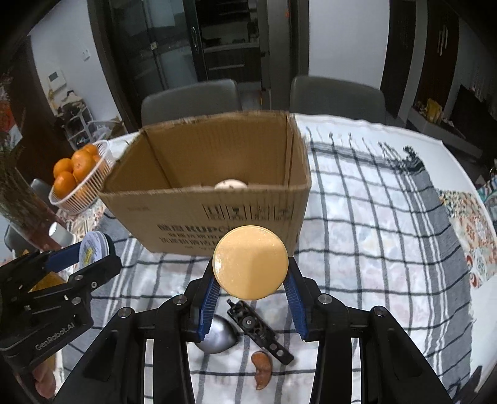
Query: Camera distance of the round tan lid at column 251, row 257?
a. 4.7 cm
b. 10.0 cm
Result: b.
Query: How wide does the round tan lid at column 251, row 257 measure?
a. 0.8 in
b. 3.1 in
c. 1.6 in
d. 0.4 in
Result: c.
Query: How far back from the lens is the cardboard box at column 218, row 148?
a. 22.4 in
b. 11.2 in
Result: b.
